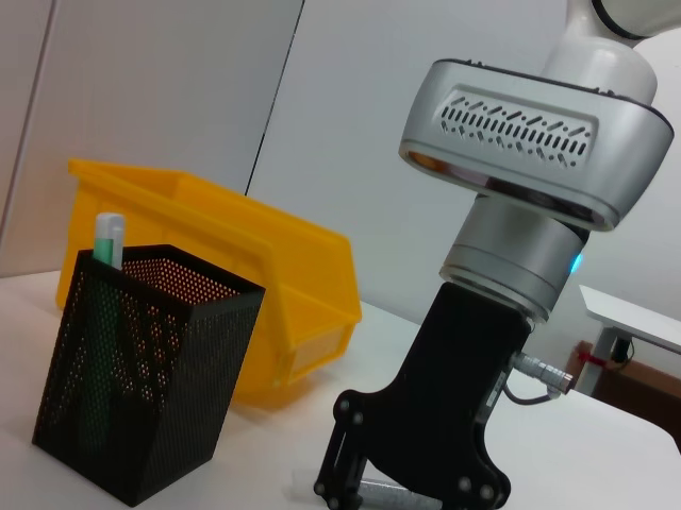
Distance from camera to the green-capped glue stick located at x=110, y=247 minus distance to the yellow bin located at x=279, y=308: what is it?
About -3.9 inches.
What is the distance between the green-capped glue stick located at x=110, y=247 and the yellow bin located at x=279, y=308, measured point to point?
About 5.2 inches.
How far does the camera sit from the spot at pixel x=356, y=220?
About 34.2 inches.
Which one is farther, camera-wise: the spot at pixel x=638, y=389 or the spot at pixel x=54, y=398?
The spot at pixel x=638, y=389.
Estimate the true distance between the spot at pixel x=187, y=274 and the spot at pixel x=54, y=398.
About 3.8 inches.
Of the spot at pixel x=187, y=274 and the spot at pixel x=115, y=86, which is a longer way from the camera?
The spot at pixel x=115, y=86.
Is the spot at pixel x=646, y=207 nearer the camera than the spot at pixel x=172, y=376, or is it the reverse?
The spot at pixel x=172, y=376.
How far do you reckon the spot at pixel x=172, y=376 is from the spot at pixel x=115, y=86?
About 14.4 inches.
